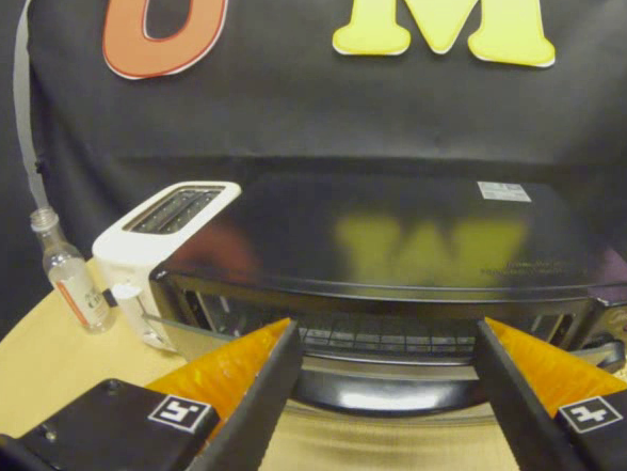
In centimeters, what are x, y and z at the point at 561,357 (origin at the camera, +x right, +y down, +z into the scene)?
(8.7, 5.7, 9.5)

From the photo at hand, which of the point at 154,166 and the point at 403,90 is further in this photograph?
the point at 154,166

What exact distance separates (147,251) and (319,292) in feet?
0.637

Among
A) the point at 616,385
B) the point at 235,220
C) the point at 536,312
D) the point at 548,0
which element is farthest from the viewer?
the point at 548,0

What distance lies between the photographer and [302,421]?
0.288m

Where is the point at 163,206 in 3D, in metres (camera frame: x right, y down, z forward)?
(-0.194, -0.035, 0.409)

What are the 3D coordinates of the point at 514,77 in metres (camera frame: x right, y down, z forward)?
(0.291, -0.270, 0.396)

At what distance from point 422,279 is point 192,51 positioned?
0.530 metres

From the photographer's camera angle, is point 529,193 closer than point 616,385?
No

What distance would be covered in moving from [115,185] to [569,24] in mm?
873

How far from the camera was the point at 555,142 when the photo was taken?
420 millimetres

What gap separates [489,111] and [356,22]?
0.257 m

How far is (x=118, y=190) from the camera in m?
0.587

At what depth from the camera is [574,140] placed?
40.8 cm

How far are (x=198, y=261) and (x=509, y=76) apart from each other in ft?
1.629

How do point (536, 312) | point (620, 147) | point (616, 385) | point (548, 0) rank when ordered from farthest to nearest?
point (620, 147)
point (548, 0)
point (536, 312)
point (616, 385)

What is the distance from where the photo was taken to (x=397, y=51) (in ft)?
1.385

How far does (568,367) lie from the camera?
0.087 meters

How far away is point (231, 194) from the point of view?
1.373 ft

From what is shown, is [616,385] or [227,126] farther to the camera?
[227,126]

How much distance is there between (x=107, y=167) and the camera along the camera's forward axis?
1.866 feet

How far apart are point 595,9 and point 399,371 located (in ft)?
2.148

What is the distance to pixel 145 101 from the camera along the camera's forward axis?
507 millimetres
